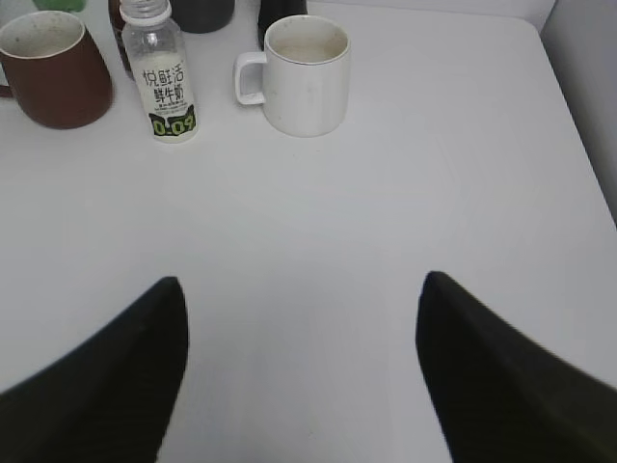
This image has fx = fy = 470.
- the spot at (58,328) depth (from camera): 14 inches
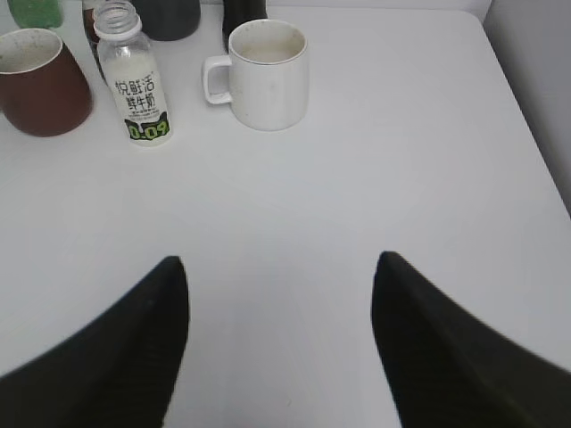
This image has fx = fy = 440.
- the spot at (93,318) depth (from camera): 14 inches
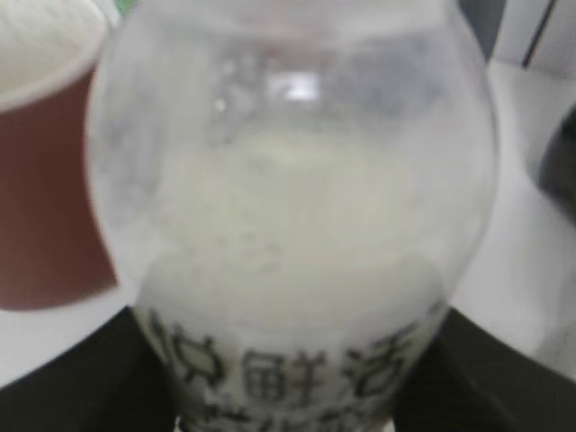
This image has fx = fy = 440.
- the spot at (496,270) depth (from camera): 8 inches
